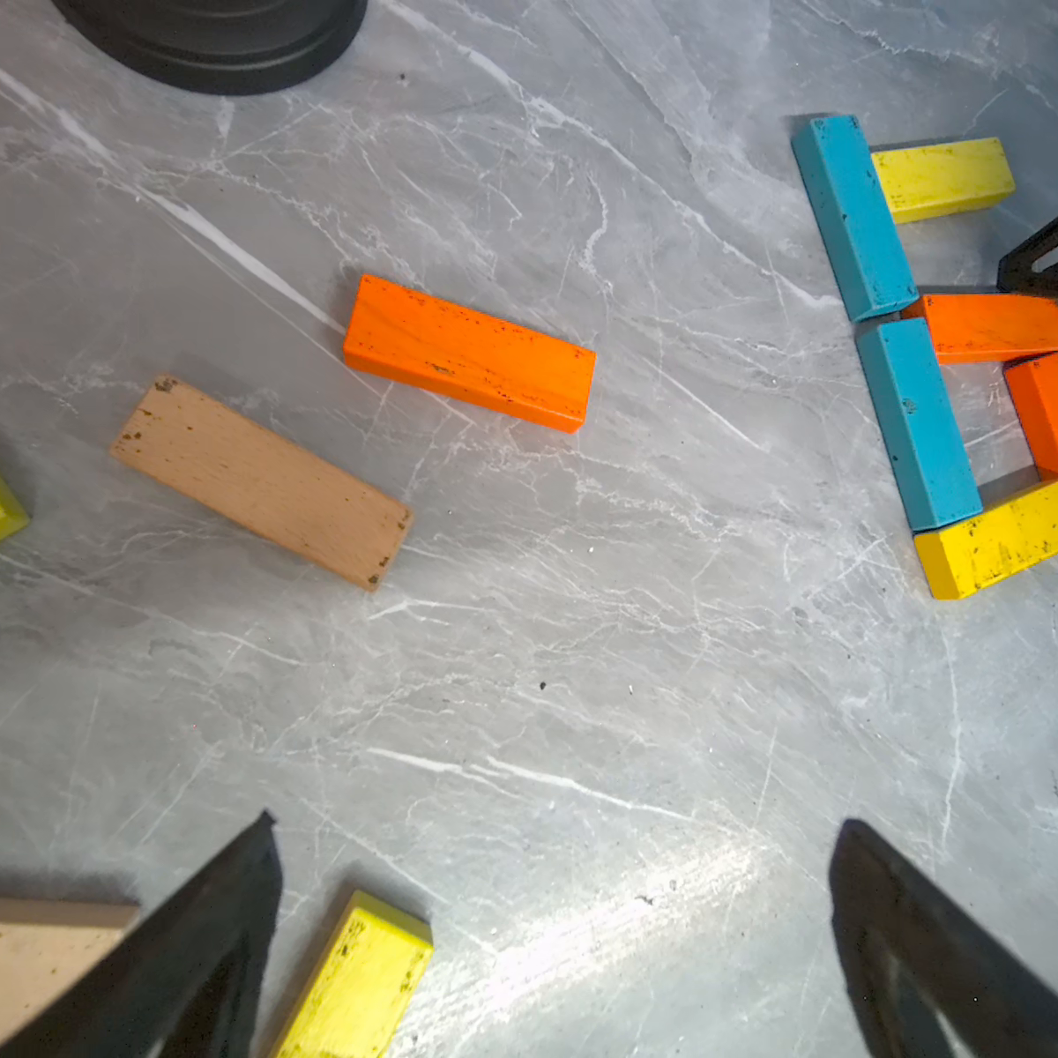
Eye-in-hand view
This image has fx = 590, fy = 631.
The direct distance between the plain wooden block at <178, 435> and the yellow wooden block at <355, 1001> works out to 169 millimetres.
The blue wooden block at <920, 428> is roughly 33 millimetres across.
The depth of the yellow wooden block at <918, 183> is 289 millimetres.
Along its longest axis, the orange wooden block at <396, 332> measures 87 millimetres.
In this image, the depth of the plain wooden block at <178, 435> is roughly 184 millimetres.
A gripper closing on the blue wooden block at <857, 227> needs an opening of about 33 millimetres.
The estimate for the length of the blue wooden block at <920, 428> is 90 millimetres.
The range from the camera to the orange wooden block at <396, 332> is 207 millimetres.
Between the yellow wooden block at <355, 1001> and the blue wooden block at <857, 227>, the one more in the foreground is the yellow wooden block.
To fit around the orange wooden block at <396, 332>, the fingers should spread 30 millimetres.
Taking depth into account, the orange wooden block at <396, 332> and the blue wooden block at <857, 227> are 217 millimetres apart.
